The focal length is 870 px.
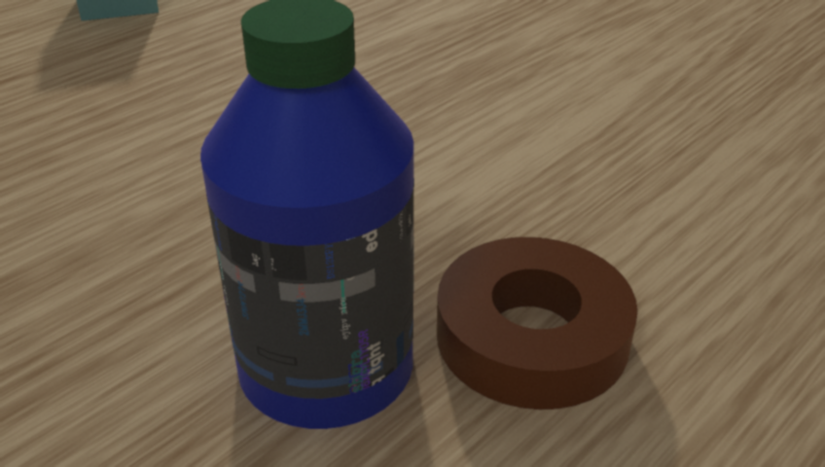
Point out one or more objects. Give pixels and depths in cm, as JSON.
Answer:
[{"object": "bottle", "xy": [312, 222], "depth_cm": 23.5}]

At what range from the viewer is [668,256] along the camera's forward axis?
1.178ft

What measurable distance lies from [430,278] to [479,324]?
0.172 ft

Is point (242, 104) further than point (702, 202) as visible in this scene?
No

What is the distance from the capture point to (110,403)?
296 mm

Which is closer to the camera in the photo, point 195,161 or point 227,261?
point 227,261

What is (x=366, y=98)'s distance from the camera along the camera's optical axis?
242 mm

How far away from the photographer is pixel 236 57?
1.642 ft

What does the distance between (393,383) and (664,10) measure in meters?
0.367

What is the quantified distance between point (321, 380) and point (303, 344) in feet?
0.054

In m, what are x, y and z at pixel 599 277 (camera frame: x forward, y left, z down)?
(0.319, -0.069, 0.016)

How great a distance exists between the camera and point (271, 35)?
22.4cm

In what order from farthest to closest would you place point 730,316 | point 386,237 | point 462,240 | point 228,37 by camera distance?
point 228,37 > point 462,240 > point 730,316 > point 386,237

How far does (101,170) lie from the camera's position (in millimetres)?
408

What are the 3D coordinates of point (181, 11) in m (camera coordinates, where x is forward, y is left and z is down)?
(0.552, 0.146, -0.141)

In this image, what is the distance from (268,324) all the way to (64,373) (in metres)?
0.094

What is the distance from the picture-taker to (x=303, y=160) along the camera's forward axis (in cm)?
23.1

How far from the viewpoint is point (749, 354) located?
0.315 meters
